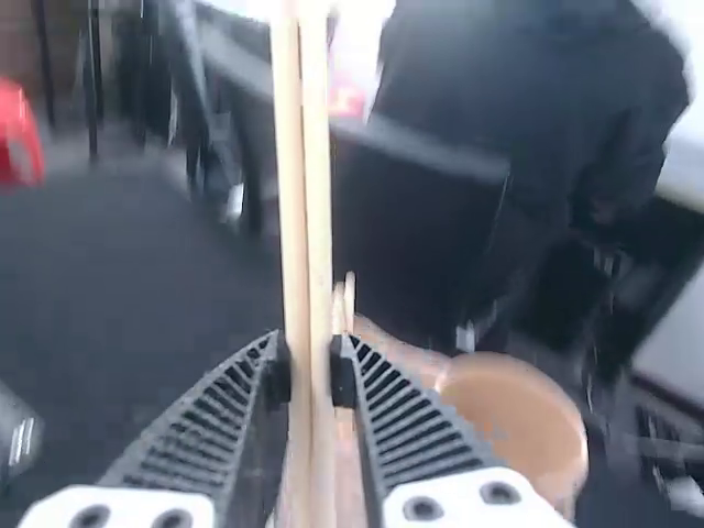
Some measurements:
Can you tell if the surface at (78, 463) is more than 22 cm away from the camera? Reply YES or NO. -> YES.
The surface at (112, 366) or the surface at (686, 387), which one's closer? -> The surface at (112, 366).
For this photo, is the surface at (453, 48) or the surface at (136, 128) closer to the camera? -> The surface at (453, 48).
Say how far the surface at (686, 387) is from the surface at (453, 48). -> Around 181.2 cm.
How far does the camera sit from the surface at (682, 394)? -> Around 182.9 cm.
